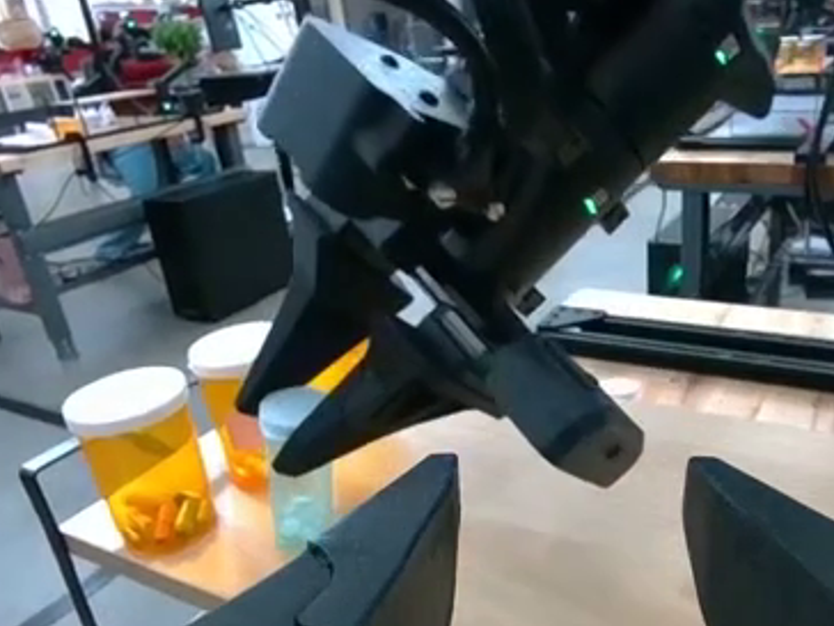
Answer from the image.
How deep is the bottle near (301, 496) relative to the fingertips, in the gripper's pointing direction? (in m) Number only. 0.160
How deep is the white cap near (117, 404) relative to the fingertips, in the gripper's pointing direction? (in m) Number only. 0.160
If the gripper were to line up with the bottle near (301, 496), would it shift left or right? left
How far do the fingertips need to slide left or right to match up with the white cap near (117, 404)? (in m) Number only. Count left as positive. +0.162
In the picture from the camera on the wrist, what's the up/down difference between the bottle near (301, 496) and the gripper's direction line? (in m) Number only. Use signs: + is down. +0.093
